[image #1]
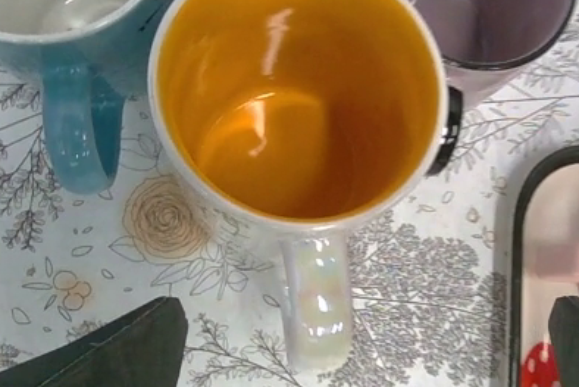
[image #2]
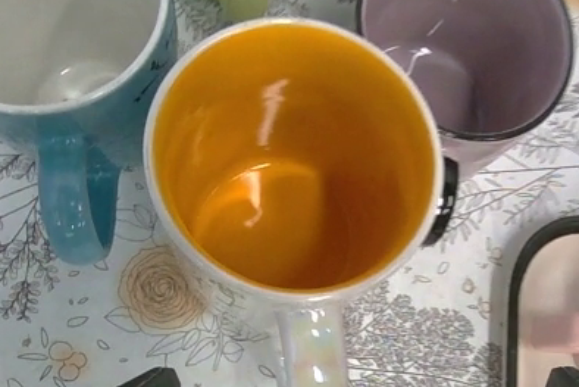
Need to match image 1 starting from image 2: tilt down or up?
Down
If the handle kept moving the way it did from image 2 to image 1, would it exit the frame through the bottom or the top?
The top
